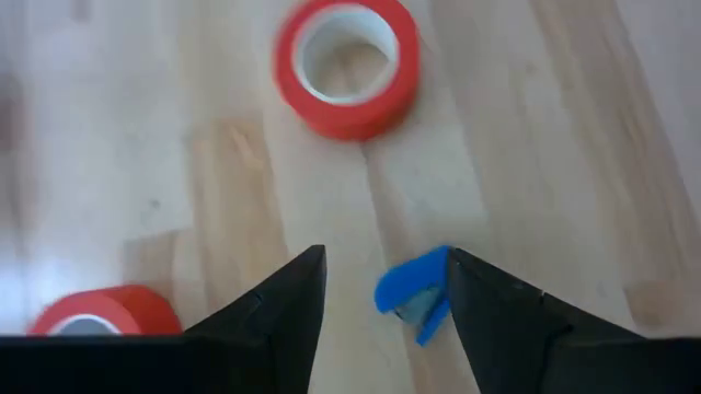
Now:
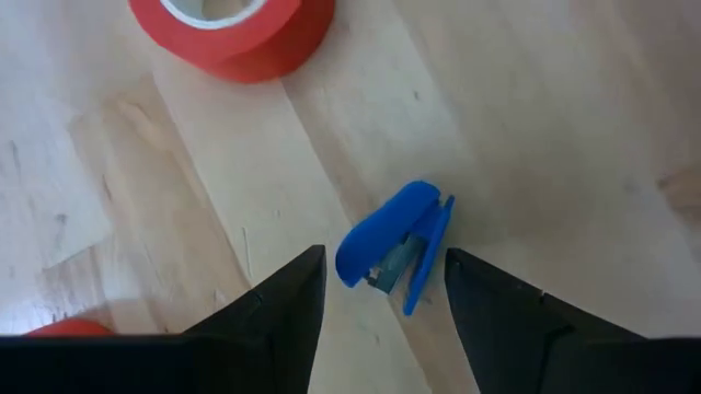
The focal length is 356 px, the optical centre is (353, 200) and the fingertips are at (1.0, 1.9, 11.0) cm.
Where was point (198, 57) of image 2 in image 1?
[315, 119]
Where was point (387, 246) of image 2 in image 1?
[415, 289]
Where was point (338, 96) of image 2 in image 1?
[401, 168]
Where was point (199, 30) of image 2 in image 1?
[321, 101]
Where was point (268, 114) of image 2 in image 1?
[345, 167]
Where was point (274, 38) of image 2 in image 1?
[371, 121]
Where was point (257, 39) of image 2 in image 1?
[362, 119]
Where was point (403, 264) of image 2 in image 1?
[424, 305]
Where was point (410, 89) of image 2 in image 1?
[454, 176]
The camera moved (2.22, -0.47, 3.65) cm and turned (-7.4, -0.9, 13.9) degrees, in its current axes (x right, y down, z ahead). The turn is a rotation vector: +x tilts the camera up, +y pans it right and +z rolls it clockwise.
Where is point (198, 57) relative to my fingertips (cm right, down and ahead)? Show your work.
In image 1: (315, 119)
Lens distortion: small
Corrected for the turn = (315, 119) rotated by (7.4, 0.9, -13.9) degrees = (295, 81)
Parallax in x = 295 - 198 = 97 px
Pixels from centre = 295 - 353 = -58 px
Depth = (focal length * move right - pixels from centre * move ahead) / parallax = (356 * 2.22 - (-58) * 3.65) / 97 = (790.32 - (-211.7)) / 97 = 1002.02 / 97 = 10.3 cm
Right of the camera = (x - centre x) * depth / focal length = (198 - 353) * 10.3 / 356 = -4.5 cm
Down from the camera = (y - centre y) * depth / focal length = (57 - 200) * 10.3 / 356 = -4.1 cm
From the fingertips = (right, down, depth) - fingertips = (-4.5, -4.1, 10.3) - (1.0, 1.9, 11.0) = (-5.5, -6.0, -0.7) cm
If I closed now, would that point be between the fingertips? no
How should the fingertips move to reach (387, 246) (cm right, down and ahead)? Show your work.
In image 1: (415, 289)
Lens distortion: small
Corrected for the turn = (415, 289) rotated by (7.4, 0.9, -13.9) degrees = (433, 224)
Parallax in x = 433 - 387 = 46 px
Pixels from centre = 433 - 353 = 80 px
Depth = (focal length * move right - pixels from centre * move ahead) / parallax = (356 * 2.22 - 80 * 3.65) / 46 = (790.32 - 292) / 46 = 498.32 / 46 = 10.8 cm
Right of the camera = (x - centre x) * depth / focal length = (387 - 353) * 10.8 / 356 = 1.0 cm
Down from the camera = (y - centre y) * depth / focal length = (246 - 200) * 10.8 / 356 = 1.4 cm
From the fingertips = (right, down, depth) - fingertips = (1.0, 1.4, 10.8) - (1.0, 1.9, 11.0) = (0.0, -0.5, -0.2) cm
If I closed now, would that point be between the fingertips? yes
